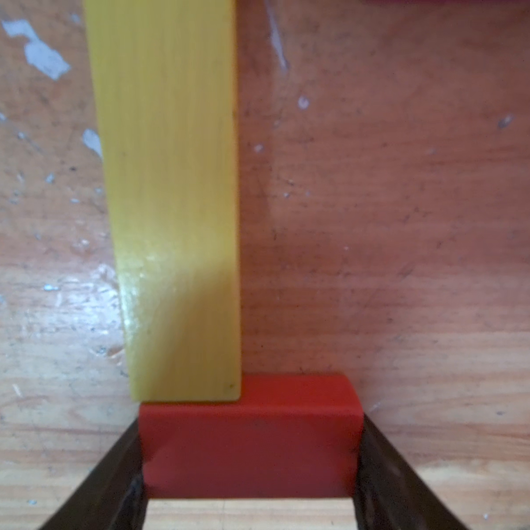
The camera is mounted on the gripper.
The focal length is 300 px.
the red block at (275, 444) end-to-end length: 6 cm
